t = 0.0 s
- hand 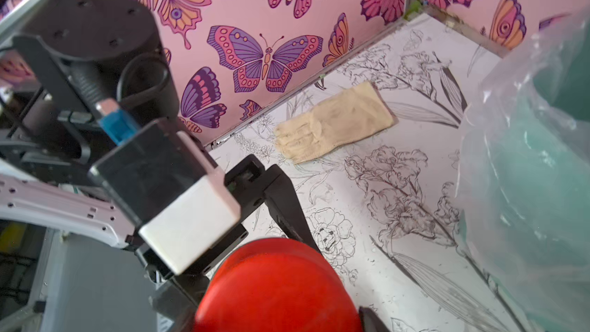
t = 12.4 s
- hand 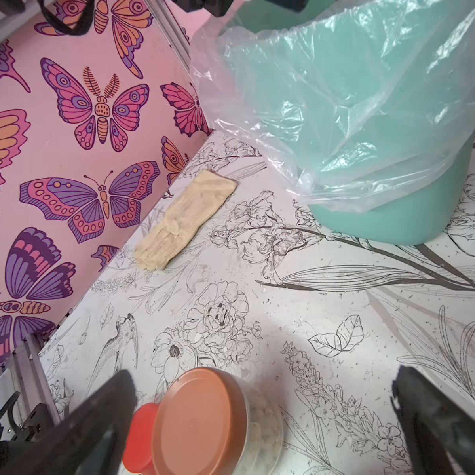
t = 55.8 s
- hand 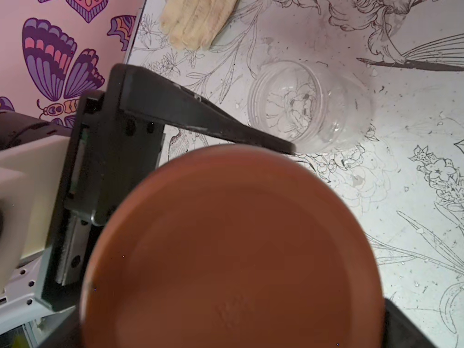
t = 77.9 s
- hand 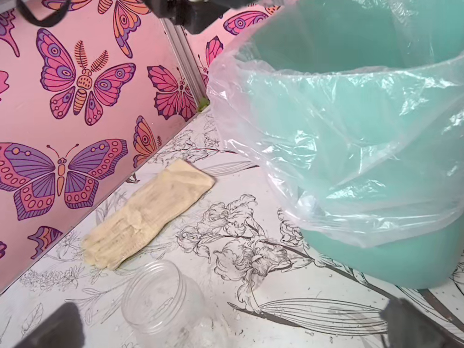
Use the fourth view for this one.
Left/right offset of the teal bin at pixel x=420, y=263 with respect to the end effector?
7.1 inches to the right
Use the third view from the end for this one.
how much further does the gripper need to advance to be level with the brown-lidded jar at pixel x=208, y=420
2.6 inches
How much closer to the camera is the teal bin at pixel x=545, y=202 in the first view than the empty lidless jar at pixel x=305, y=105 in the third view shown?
3.3 inches
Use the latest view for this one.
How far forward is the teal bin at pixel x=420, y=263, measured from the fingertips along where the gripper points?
6.2 inches
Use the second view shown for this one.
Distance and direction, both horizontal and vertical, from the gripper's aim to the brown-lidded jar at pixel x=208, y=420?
1.8 inches to the left; 5.3 inches down
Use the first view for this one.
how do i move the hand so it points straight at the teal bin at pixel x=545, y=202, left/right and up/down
6.4 inches to the right; 0.7 inches up
